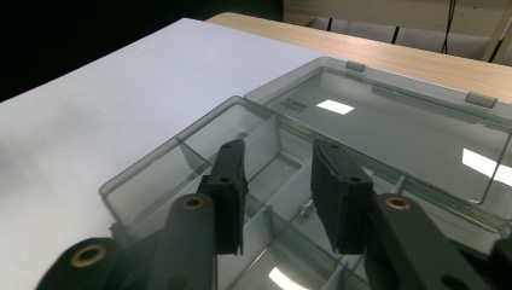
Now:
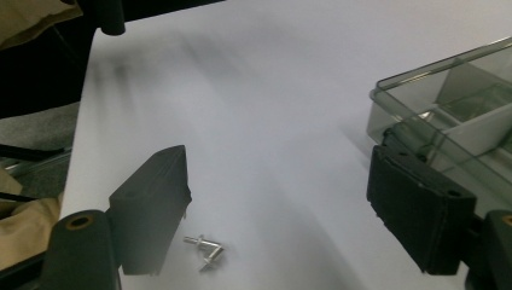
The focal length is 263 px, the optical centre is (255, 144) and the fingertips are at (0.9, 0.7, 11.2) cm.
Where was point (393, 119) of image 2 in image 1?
[112, 219]
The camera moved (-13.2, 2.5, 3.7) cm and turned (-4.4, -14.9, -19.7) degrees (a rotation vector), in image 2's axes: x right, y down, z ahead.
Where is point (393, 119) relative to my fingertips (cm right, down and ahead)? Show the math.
Match in image 1: (112, 219)
Lens distortion: small
Without the rotation = (112, 219) rotated by (4.4, 14.9, 19.7) degrees = (180, 156)
Parallax in x = 180 - 393 = -213 px
Pixels from centre = 180 - 255 = -75 px
Depth = (focal length * move right - pixels from centre * move ahead) / parallax = (263 * (-13.2) - (-75) * 3.7) / (-213) = (-3471.6 - (-277.5)) / (-213) = -3194.1 / (-213) = 15.0 cm
Right of the camera = (x - centre x) * depth / focal length = (393 - 255) * 15.0 / 263 = 7.9 cm
Down from the camera = (y - centre y) * depth / focal length = (119 - 144) * 15.0 / 263 = -1.4 cm
Offset = (right, down, depth) - fingertips = (7.9, -1.4, 15.0) - (0.9, 0.7, 11.2) = (7.0, -2.1, 3.8) cm
Would the fingertips close on that exact spot? no
